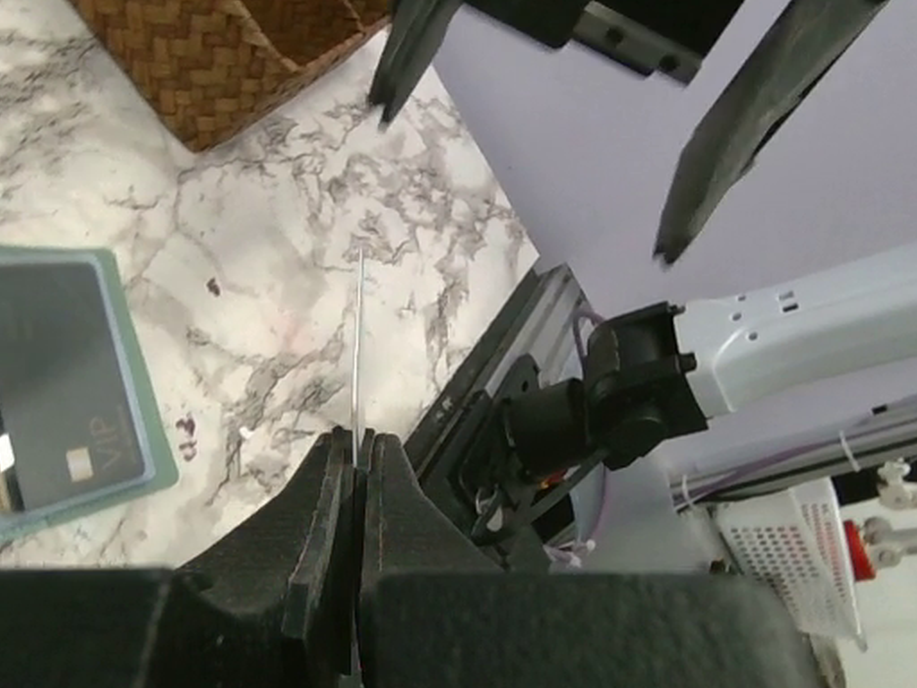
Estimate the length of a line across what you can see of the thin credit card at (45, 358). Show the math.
Actual size ≈ 8.6 cm
Edge pixels: (25, 264), (76, 497)
Size in the image = √((76 − 25)² + (497 − 264)²) = 239 px
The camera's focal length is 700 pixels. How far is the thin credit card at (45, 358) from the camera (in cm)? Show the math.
Depth = focal length × actual size / size in the image = 700 × 8.6 / 239 = 25.2 cm
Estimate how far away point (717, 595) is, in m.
0.033
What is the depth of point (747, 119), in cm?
17.4
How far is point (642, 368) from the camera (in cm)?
44.4
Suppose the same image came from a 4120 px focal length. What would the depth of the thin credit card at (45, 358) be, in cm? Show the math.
Depth = focal length × actual size / size in the image = 4120 × 8.6 / 239 = 148.3 cm
